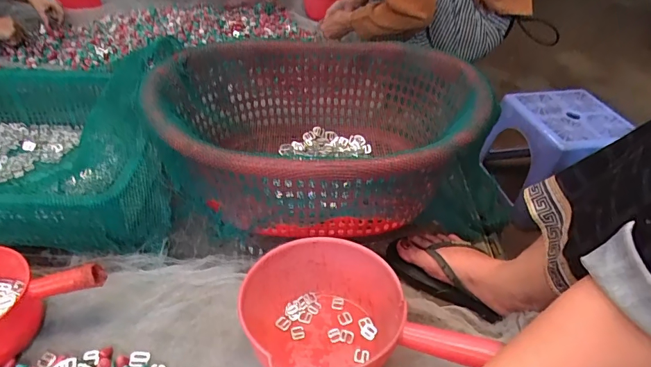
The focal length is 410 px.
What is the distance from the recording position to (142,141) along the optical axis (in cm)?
62.2

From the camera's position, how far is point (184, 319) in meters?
0.548

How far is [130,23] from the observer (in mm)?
1089

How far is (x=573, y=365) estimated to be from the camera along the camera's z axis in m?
0.285

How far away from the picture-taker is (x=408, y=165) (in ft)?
1.703

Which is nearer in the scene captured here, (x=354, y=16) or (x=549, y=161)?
(x=549, y=161)

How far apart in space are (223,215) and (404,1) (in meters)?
0.559

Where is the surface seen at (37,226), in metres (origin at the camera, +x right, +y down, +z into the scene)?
(-0.398, 0.060, 0.562)

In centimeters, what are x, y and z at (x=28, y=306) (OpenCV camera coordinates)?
(-36.0, 14.9, 49.2)

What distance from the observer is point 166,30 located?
42.33 inches

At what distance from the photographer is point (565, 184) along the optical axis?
1.387 feet

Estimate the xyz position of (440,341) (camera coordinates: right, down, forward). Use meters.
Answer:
(0.119, 0.164, 0.422)

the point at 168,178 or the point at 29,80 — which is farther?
the point at 29,80

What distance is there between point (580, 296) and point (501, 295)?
248 millimetres

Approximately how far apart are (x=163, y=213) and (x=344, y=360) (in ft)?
1.050

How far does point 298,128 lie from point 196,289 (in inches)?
17.90

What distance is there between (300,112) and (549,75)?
3.804 feet

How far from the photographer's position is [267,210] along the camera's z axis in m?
0.602

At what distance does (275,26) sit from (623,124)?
95.3 centimetres

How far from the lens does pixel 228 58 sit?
0.755 m

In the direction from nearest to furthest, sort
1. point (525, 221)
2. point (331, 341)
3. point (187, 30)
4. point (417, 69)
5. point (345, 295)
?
1. point (331, 341)
2. point (345, 295)
3. point (417, 69)
4. point (525, 221)
5. point (187, 30)

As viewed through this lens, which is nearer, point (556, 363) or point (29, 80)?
point (556, 363)

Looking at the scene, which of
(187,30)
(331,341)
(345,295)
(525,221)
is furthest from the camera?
(187,30)
